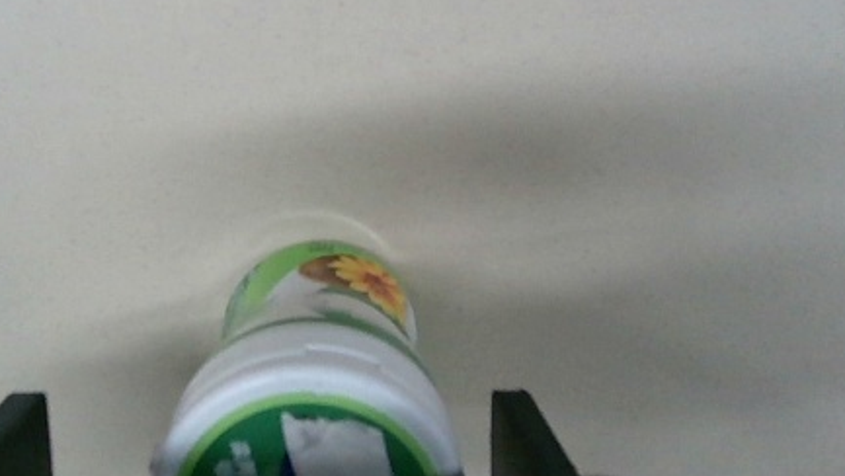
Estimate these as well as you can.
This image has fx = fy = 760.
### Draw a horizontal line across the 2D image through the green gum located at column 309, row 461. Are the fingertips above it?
yes

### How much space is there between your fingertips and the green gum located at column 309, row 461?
35 mm

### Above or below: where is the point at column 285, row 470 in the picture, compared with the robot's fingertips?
below

